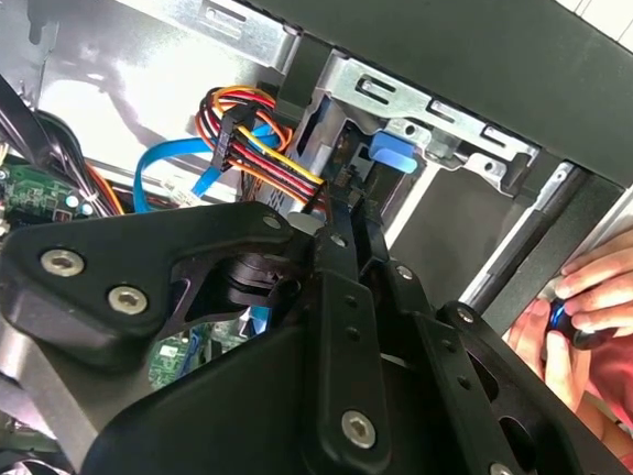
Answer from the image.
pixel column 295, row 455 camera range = 6.5 centimetres
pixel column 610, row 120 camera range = 14.3 centimetres
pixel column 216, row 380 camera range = 7.1 centimetres
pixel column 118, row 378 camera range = 7.1 centimetres
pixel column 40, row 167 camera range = 20.3 centimetres
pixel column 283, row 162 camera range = 15.8 centimetres
